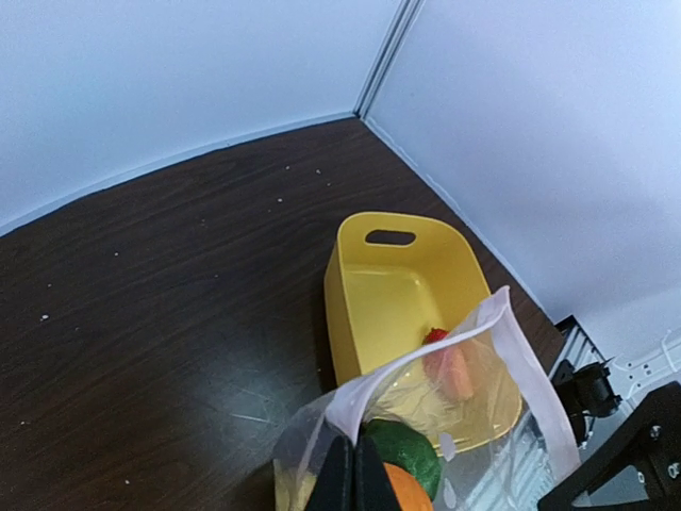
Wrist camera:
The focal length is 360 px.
(1) The spot at pixel (236,484) is less than 10 cm from camera, true?
Solution: nope
(2) how far away is the spot at pixel (122,348) from the camera in this shot
(Unit: cm) Digits only.
Solution: 37.6
(3) How far from the camera would you say the spot at pixel (593,211) is (cm)? Digits only.
Solution: 56.2
(4) If you stretched a string from the spot at pixel (582,237) straight to the spot at pixel (142,197), how long would it be (cm)? Digits only.
Solution: 79.5
(5) Checking: how far is the spot at pixel (192,371) from the spot at pixel (236,484) (cm)? Digits only.
Solution: 14.7
(6) How far is the spot at pixel (192,371) from where the picture was taken (cm)? Digits only.
Solution: 39.6
(7) what depth is the spot at pixel (582,237) at
(Unit: cm) Digits only.
Solution: 59.8
